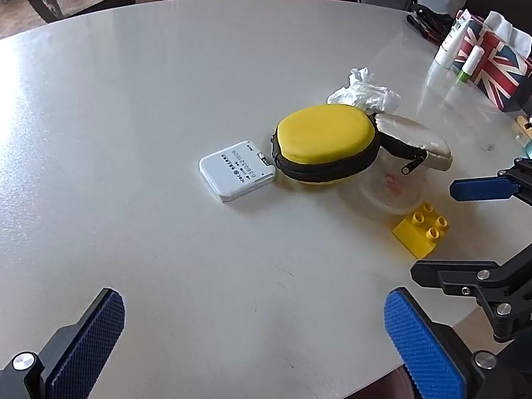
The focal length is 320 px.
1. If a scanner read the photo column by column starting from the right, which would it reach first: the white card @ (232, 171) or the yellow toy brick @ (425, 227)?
the yellow toy brick
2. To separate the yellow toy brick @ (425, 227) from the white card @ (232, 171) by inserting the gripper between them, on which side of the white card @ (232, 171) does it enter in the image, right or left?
right
